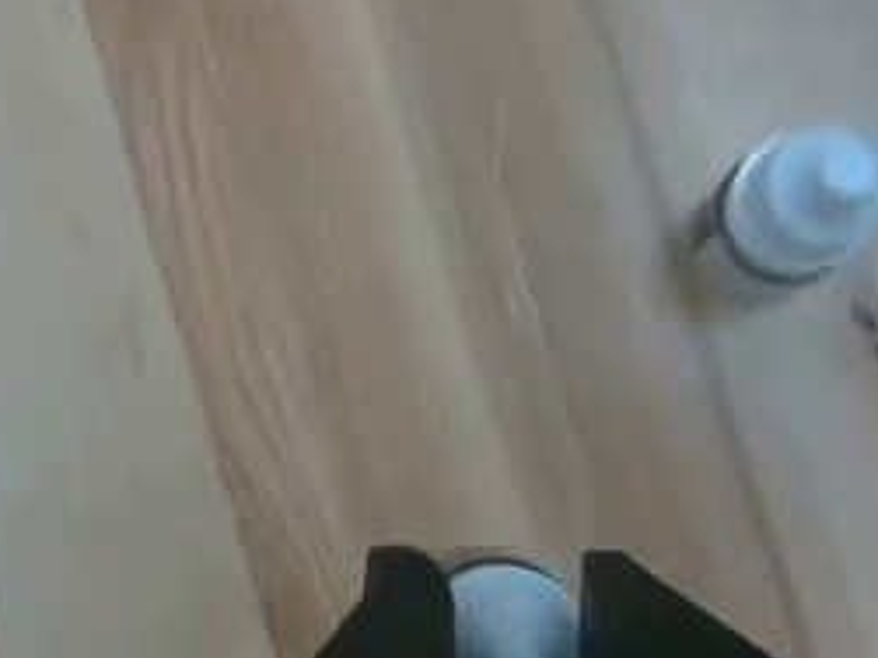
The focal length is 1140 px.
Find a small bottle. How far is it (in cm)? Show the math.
Location: (792, 215)
Opposite edges: (742, 163), (838, 260)
Span in the image = √((838 - 742)² + (260 - 163)²) = 136 px
True span ≈ 1.7 cm
Depth = focal length × true span / span in the image = 1140 × 1.7 / 136 = 14.2 cm
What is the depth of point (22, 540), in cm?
18.1
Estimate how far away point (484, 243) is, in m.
0.18
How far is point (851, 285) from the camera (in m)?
0.17
